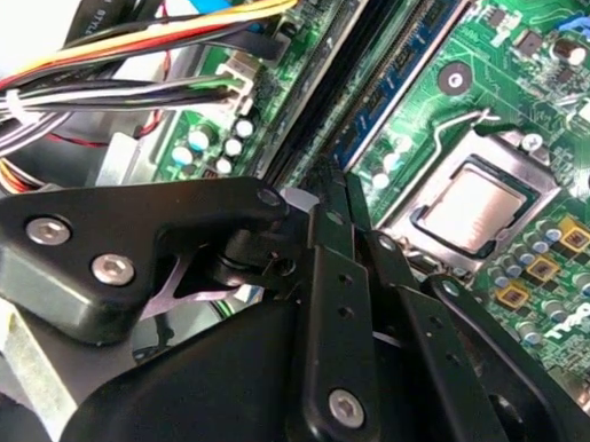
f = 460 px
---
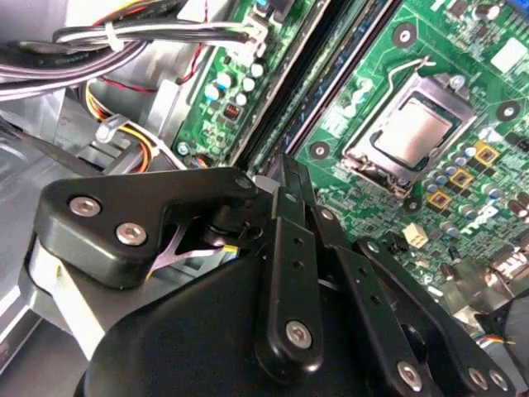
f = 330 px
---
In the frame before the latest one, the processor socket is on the right.
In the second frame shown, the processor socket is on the right.
